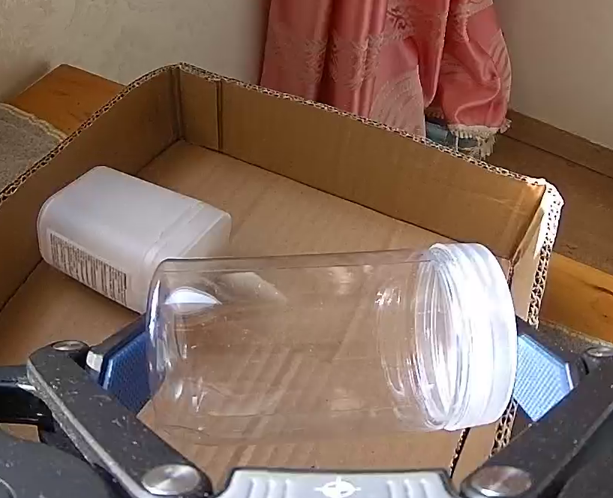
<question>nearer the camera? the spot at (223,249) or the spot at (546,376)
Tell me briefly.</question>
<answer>The spot at (546,376), it seems.</answer>
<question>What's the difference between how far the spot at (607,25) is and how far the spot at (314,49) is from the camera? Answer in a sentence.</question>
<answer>My estimate is 25.4 cm.</answer>
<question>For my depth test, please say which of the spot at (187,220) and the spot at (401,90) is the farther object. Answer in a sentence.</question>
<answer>It's the spot at (401,90).</answer>
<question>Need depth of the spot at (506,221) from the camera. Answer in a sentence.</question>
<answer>I'd say 31.2 cm.</answer>
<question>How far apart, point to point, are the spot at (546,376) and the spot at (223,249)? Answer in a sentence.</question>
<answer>That's roughly 19.7 cm.</answer>
